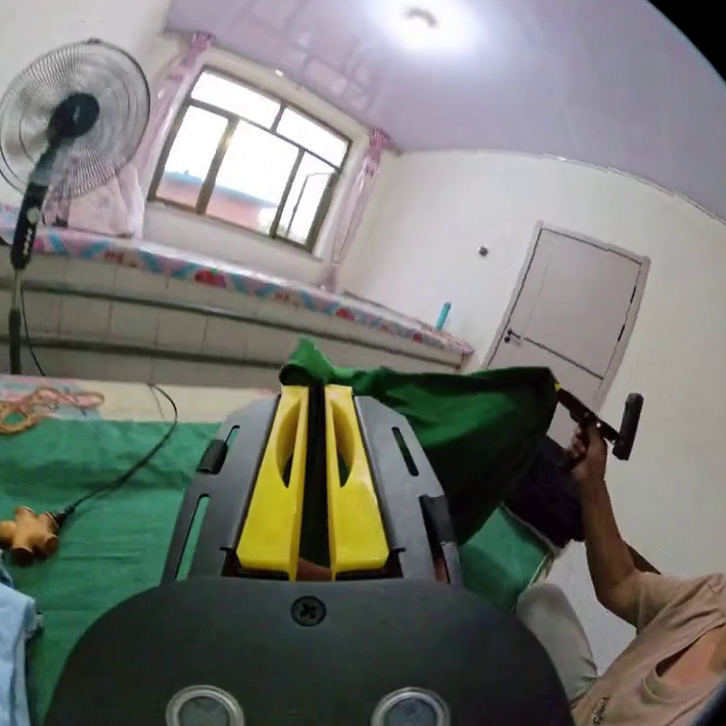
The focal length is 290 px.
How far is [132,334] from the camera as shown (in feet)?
3.585

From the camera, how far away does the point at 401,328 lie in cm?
230.6

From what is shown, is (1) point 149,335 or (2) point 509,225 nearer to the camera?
(1) point 149,335

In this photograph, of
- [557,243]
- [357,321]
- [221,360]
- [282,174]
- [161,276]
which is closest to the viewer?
[161,276]

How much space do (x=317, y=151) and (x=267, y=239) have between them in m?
1.506

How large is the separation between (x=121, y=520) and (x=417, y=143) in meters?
4.934

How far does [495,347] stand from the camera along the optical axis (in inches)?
115.51

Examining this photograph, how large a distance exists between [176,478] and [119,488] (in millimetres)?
134

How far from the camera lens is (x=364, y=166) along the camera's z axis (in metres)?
3.631

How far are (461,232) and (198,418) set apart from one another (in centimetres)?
356.1

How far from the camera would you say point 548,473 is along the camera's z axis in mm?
889

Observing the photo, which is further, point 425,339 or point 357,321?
point 425,339

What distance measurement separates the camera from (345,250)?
4027 mm

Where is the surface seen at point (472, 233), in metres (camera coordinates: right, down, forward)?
(1.356, -1.565, 3.219)

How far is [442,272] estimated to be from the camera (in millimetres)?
3433

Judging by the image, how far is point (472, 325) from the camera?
3140 mm

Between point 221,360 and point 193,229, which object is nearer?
point 221,360

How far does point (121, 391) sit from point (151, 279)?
65.1 centimetres

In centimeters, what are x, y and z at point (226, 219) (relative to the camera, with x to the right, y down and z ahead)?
(-158.6, -179.0, 300.8)

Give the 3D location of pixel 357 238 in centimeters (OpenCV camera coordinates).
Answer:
(-4.7, -187.0, 414.6)

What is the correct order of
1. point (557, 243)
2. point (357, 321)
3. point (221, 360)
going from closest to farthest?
point (221, 360), point (357, 321), point (557, 243)

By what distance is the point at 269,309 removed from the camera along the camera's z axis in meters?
1.528

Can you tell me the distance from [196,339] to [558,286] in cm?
319.7
